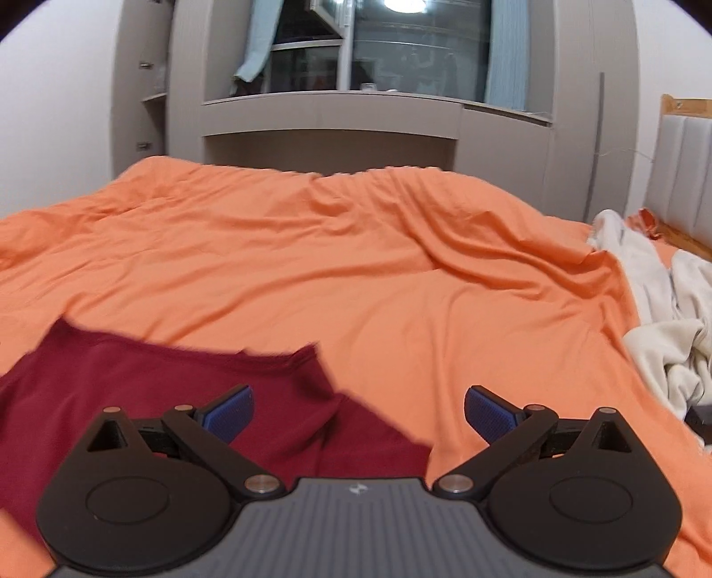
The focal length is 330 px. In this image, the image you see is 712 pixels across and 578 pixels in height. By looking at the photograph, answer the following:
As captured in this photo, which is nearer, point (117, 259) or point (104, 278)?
point (104, 278)

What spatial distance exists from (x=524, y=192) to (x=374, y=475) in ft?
5.351

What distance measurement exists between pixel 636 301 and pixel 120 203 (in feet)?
4.499

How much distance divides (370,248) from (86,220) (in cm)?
85.8

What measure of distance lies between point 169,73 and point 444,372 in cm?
217.9

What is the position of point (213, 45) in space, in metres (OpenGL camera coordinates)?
(-0.857, 1.552, -1.326)

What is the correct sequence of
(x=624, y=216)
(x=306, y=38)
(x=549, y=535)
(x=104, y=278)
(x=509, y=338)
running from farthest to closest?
(x=306, y=38) > (x=624, y=216) > (x=104, y=278) > (x=509, y=338) > (x=549, y=535)

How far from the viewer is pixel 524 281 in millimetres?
514

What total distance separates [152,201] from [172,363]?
894mm

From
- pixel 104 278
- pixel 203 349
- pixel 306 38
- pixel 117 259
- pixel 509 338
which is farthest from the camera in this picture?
pixel 306 38

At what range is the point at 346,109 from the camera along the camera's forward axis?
1.398 m

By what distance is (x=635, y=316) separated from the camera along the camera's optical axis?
1.233 ft

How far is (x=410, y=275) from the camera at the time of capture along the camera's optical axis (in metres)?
0.560

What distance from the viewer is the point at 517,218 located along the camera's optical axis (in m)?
0.586

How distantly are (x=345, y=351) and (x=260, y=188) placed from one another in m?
0.639

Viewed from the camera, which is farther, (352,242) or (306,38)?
(306,38)

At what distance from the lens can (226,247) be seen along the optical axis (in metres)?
0.617

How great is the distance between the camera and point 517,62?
4.681 ft

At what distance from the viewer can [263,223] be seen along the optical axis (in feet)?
2.316

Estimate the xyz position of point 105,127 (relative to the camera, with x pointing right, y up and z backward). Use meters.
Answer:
(-1.505, 1.075, -1.290)

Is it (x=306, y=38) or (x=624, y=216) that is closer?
(x=624, y=216)

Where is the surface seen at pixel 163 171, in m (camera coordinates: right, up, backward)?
(-0.740, 0.518, -1.007)

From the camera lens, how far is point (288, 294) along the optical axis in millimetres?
472
